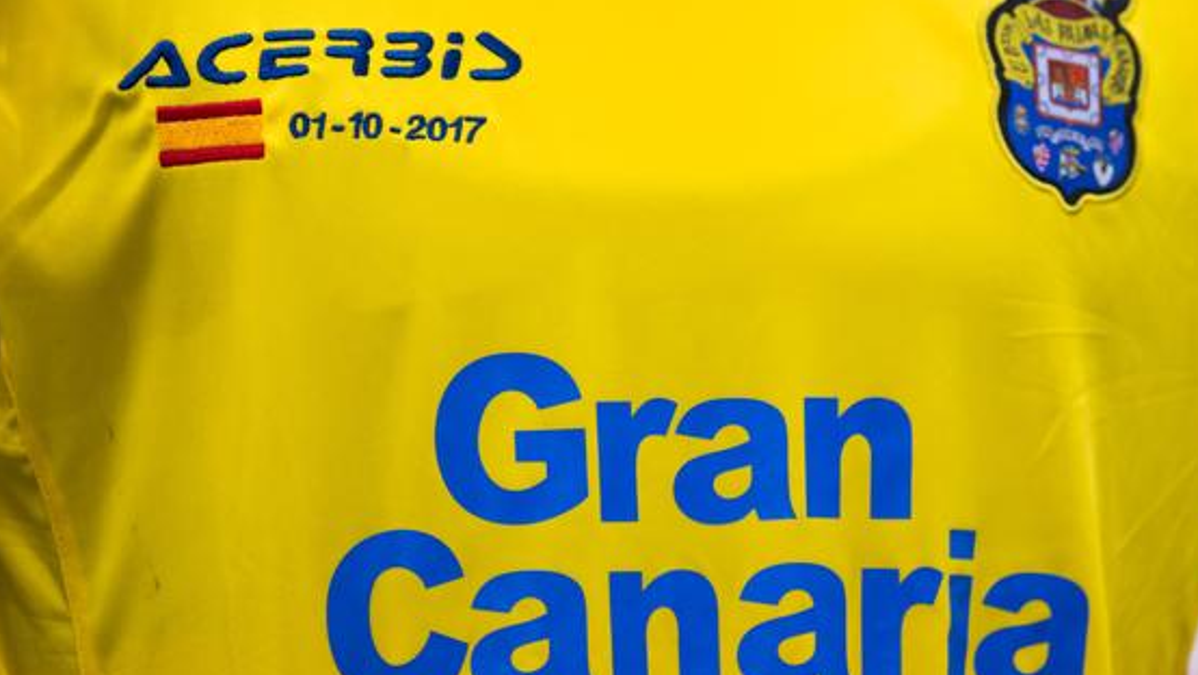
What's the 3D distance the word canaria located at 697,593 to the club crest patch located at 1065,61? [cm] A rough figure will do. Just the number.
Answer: 20
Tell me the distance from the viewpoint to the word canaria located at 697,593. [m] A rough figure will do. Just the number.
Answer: 1.02
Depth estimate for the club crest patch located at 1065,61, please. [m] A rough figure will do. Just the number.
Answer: 1.06
